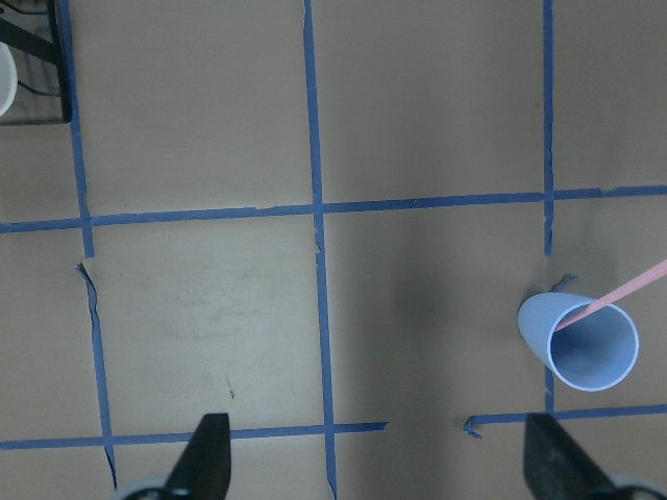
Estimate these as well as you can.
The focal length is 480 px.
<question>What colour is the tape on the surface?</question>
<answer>The tape is blue.</answer>
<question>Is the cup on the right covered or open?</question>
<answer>Open, with no lid</answer>
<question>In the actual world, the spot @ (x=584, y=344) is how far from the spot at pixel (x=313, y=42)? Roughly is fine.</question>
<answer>41 centimeters.</answer>
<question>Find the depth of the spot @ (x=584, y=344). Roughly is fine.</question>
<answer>48 centimeters.</answer>
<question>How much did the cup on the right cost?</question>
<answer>The photo can't show what the cup cost.</answer>
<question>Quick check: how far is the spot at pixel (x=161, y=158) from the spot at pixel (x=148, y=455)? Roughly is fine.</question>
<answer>32 centimeters.</answer>
